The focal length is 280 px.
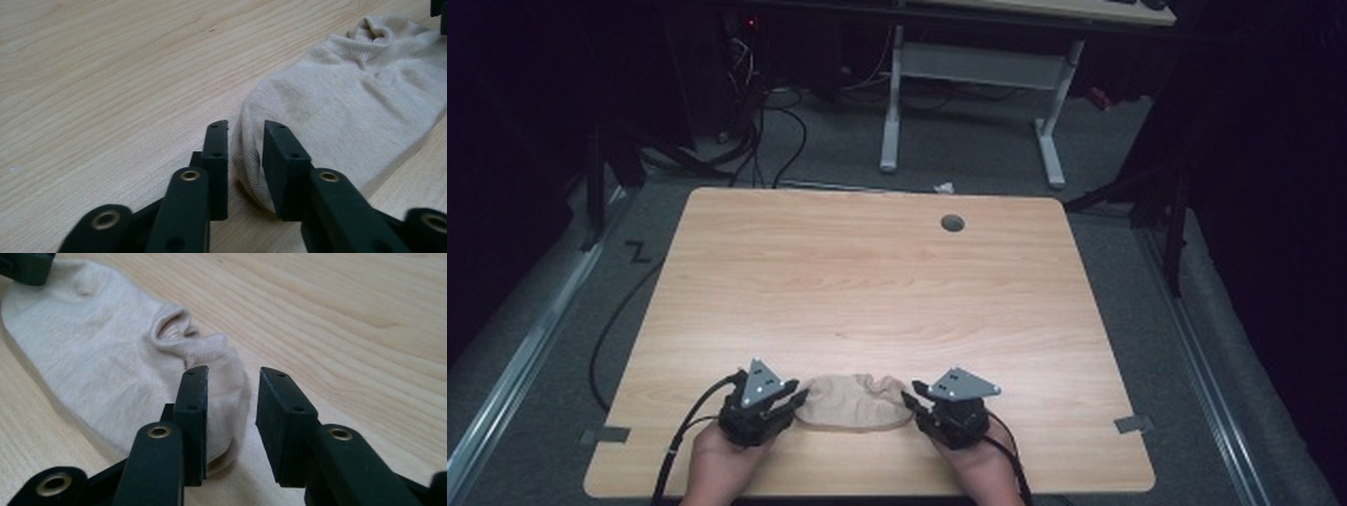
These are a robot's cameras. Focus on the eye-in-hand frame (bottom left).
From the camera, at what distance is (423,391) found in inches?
5.95

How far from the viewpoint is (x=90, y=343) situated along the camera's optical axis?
0.475 ft

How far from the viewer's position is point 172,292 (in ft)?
0.65

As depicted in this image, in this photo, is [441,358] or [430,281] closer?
[441,358]

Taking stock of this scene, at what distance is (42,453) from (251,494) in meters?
0.10

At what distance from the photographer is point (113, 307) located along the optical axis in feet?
0.51

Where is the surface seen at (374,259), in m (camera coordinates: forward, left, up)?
(0.227, -0.121, 0.097)

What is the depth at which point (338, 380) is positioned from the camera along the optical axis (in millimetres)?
155

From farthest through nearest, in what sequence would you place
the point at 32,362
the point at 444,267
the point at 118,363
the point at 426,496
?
1. the point at 444,267
2. the point at 32,362
3. the point at 118,363
4. the point at 426,496

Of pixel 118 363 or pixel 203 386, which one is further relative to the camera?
pixel 118 363

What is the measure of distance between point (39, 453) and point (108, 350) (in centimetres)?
5.8

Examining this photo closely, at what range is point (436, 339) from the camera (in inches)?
6.85

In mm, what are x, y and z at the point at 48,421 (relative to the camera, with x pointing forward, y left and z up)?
(134, 88, -21)

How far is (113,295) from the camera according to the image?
160 mm

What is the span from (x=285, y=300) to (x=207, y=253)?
0.276 feet

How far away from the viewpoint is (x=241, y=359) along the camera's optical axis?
162mm

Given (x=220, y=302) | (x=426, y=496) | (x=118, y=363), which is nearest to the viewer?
(x=426, y=496)

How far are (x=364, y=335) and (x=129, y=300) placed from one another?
0.14m

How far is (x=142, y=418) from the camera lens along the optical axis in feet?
0.38

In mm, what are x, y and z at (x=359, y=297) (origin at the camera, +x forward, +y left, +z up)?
(197, -95, 57)

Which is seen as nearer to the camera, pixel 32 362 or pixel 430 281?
pixel 32 362

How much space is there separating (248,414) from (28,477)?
0.343 feet

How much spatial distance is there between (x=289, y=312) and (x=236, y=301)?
3.7 centimetres
